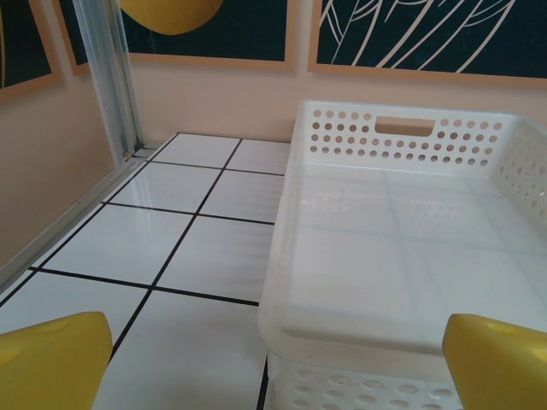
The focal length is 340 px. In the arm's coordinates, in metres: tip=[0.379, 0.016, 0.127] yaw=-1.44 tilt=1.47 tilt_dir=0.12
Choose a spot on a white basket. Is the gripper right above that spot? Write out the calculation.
White basket: at (405, 231)
Spot straight below the gripper: below the picture
Gap right in the picture ~ 0.130 m
Gap up in the picture ~ 0.201 m
Picture right, in the arm's axes = (cos(yaw), sin(yaw)) = (cos(-1.44), sin(-1.44)) = (0.130, -0.991)
Picture up, in the arm's axes = (-sin(yaw), cos(yaw)) = (0.991, 0.130)
Move = gap right * picture right + gap up * picture up = 0.130 * (0.130, -0.991) + 0.201 * (0.991, 0.130) = (0.216, -0.103) m
Goal = tip + move = (0.379, 0.016) + (0.216, -0.103) = (0.595, -0.087) m
Length of the move = sqrt(0.216**2 + (-0.103)**2) = 0.239 m
Lined up (within 0.02 m)? 0.239 >= 0.02, so no
